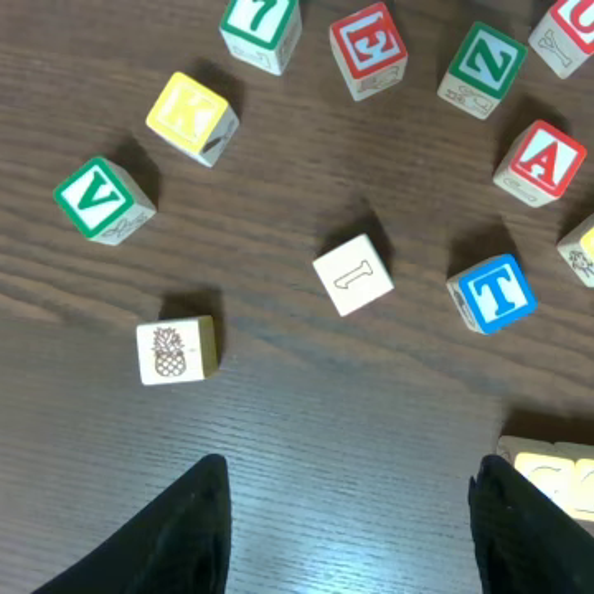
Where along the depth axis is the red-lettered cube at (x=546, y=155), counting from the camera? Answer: about 25.9 cm
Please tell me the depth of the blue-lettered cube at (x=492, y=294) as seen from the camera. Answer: about 26.0 cm
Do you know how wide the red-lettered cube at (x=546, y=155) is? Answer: about 3.3 cm
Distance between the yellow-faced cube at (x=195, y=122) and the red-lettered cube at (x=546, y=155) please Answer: about 17.0 cm
